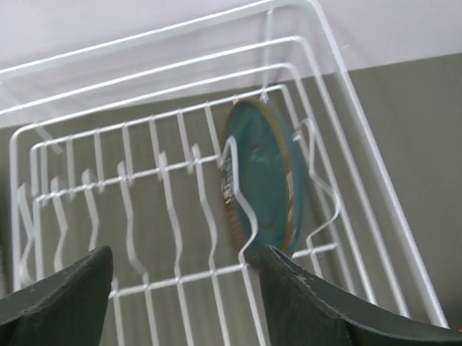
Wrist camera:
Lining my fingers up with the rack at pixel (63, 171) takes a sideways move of fourteen centimetres to the left.
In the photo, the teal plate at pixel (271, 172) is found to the right of the gripper.
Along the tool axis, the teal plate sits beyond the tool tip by nine centimetres.
